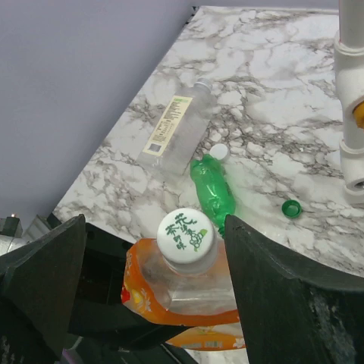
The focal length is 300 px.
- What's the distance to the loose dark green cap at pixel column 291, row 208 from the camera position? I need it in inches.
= 19.2
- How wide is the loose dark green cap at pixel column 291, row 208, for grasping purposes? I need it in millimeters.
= 30
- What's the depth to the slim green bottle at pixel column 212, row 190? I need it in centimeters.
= 52.2
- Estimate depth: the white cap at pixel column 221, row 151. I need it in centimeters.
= 59.6
